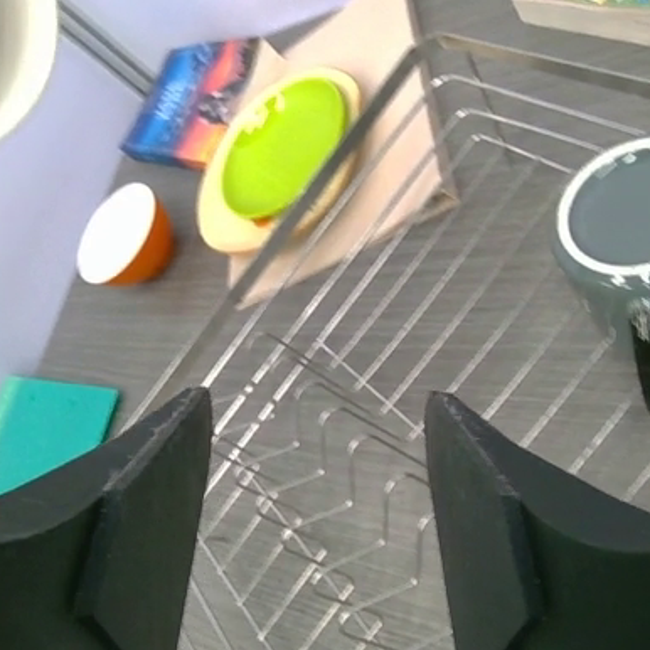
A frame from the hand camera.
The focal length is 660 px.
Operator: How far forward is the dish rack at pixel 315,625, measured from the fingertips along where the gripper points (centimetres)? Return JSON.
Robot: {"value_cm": 4.5}
